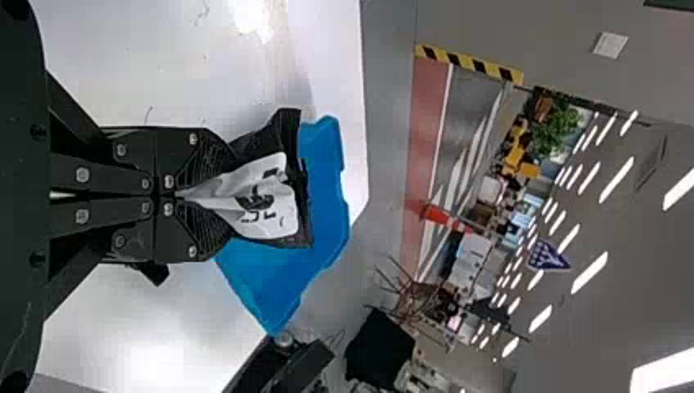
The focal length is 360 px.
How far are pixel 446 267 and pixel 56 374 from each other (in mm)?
8673

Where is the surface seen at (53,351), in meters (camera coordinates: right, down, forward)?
(-0.286, 0.152, 0.341)

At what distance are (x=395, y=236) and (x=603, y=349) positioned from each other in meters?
2.62

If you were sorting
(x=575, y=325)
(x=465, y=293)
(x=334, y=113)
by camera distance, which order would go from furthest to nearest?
(x=465, y=293) > (x=575, y=325) > (x=334, y=113)

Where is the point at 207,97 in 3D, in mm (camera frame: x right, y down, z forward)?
(-152, -106, 383)

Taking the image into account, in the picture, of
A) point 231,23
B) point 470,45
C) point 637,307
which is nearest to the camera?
point 231,23

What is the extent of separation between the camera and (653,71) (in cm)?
189.1

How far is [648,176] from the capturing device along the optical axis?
195.89 inches

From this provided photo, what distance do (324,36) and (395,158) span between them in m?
2.86

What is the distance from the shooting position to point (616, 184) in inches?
232.68

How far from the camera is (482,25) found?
7.332 feet

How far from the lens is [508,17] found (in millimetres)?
2117

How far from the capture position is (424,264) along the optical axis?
21.752 feet

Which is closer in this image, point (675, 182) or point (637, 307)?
point (637, 307)

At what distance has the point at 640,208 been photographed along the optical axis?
470.5 cm

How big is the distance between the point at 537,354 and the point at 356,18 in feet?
21.35

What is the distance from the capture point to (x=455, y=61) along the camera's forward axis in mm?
2504

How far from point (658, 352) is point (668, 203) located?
1984 millimetres

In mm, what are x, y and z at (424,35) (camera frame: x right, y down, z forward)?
(547, -1135, 2500)

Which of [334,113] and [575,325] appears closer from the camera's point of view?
[334,113]

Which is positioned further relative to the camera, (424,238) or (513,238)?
(513,238)

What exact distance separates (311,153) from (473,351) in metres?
7.34

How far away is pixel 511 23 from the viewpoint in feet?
7.00
